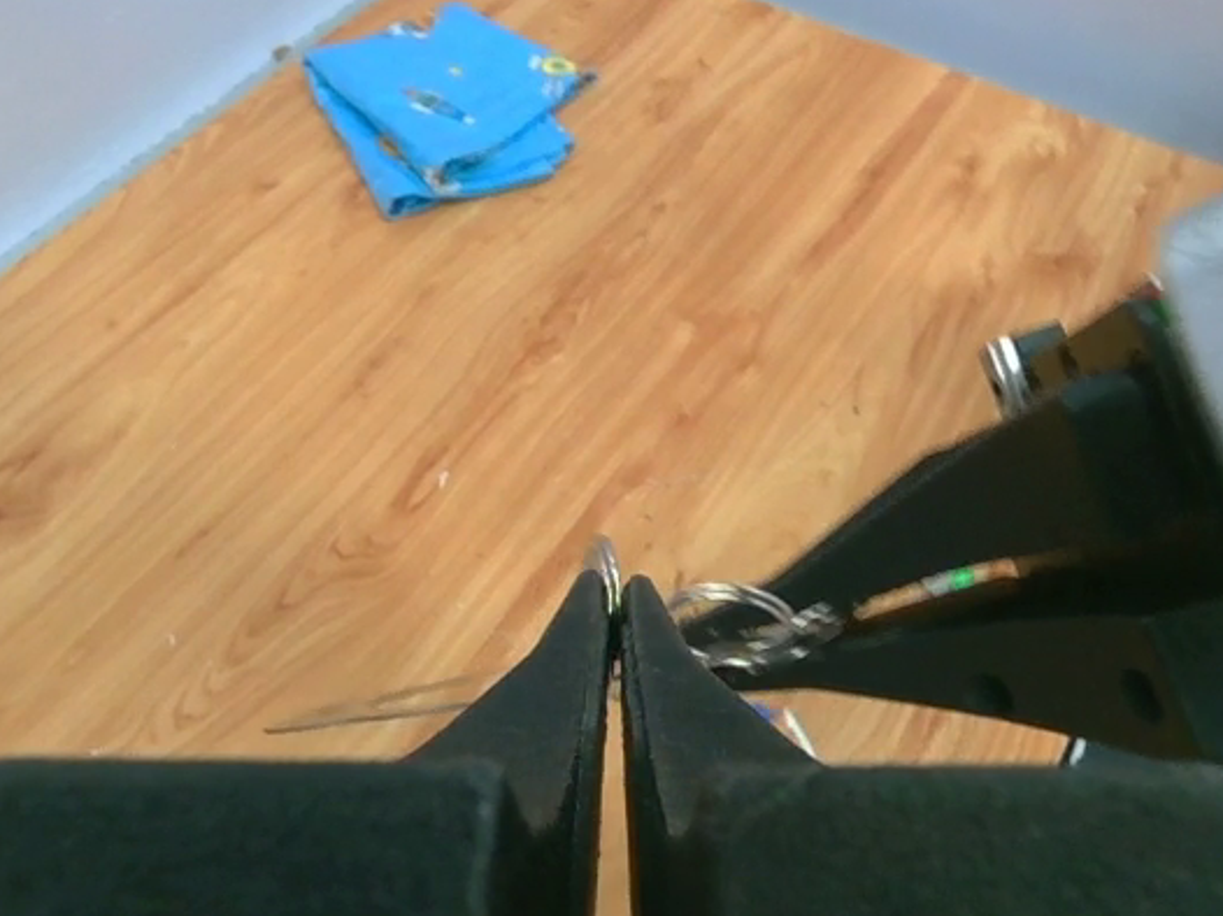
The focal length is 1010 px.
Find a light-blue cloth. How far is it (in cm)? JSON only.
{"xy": [440, 98], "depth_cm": 73.6}
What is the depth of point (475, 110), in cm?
73.4
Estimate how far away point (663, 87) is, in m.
0.78
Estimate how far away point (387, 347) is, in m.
0.63
